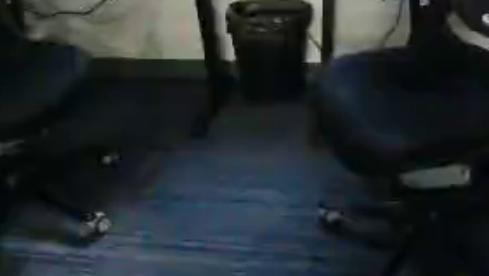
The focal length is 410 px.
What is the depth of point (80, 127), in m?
1.852
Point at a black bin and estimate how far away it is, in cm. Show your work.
Position in the image: (267, 28)
Edge pixels: (269, 0), (269, 101)
Apparent size = 101 − 0 = 101 px
True size ≈ 43.5 cm
Depth = focal length × true size / apparent size = 410 × 43.5 / 101 = 176.6 cm
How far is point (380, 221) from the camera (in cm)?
136.6
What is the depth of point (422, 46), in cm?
106.4
